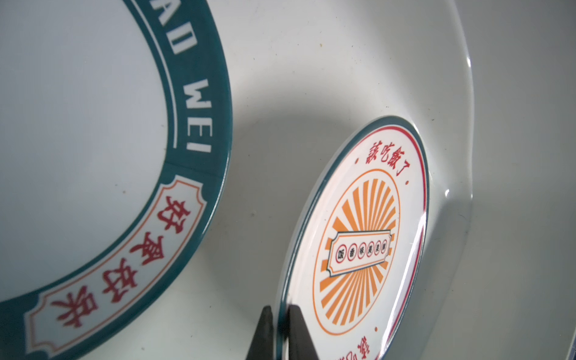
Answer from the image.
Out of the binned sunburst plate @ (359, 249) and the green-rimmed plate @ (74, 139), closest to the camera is the green-rimmed plate.
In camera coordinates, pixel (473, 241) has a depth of 21.1 cm.
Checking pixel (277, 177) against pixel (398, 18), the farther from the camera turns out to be pixel (398, 18).
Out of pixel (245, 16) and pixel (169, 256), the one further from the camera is pixel (245, 16).
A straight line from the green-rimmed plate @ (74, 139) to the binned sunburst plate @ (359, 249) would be 16.1 cm long.
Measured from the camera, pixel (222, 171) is 8.4 cm away.
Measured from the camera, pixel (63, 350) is 6.6 cm away.
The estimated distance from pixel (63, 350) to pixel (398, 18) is 23.6 cm.
